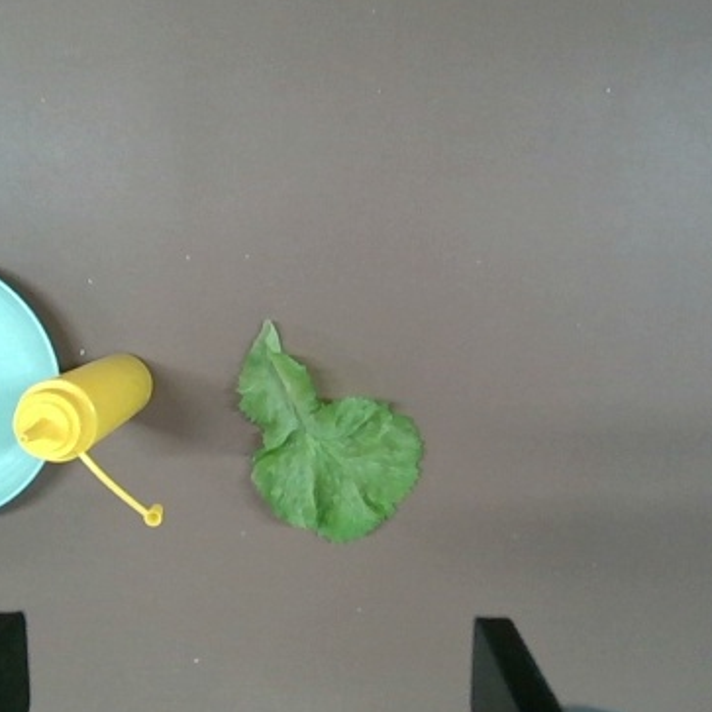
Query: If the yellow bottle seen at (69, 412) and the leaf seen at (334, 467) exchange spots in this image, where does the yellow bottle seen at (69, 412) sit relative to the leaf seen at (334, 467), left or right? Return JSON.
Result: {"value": "right"}
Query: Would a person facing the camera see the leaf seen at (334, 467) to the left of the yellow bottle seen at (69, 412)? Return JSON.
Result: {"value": "yes"}
